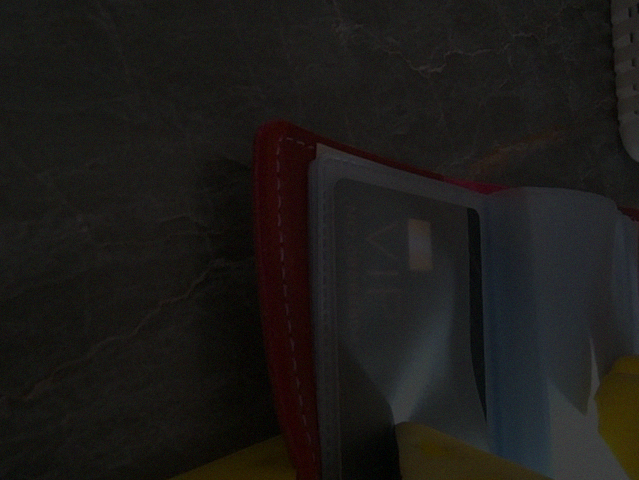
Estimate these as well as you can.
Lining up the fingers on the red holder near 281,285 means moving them 1.2 cm left and 3.7 cm up.
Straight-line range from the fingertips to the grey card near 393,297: 3.1 cm.
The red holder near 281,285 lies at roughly 7.6 cm from the camera.
